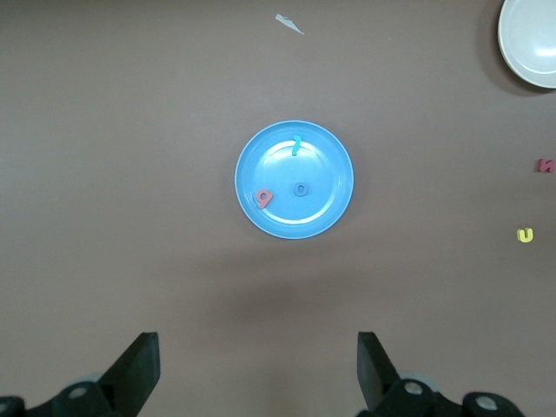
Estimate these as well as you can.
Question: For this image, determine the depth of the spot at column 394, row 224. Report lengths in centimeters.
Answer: 59.7 centimeters

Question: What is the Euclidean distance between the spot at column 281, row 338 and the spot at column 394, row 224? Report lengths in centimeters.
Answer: 29.3 centimeters

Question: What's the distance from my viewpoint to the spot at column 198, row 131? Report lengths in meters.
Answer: 0.575 meters

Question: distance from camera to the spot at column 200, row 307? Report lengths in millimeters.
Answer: 614 millimeters

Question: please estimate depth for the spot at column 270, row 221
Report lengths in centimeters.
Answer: 58.1 centimeters

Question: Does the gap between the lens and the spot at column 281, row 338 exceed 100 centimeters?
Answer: no

